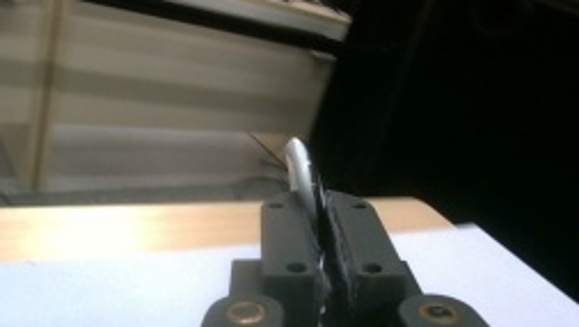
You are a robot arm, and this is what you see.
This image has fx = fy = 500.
Say which is more distant from the camera: point (410, 40) or point (46, 248).
Point (410, 40)

Say which is more distant from the camera: point (67, 120) or point (143, 225).
Point (67, 120)

Say which is more distant from the camera: point (445, 325) or point (369, 12).
Point (369, 12)

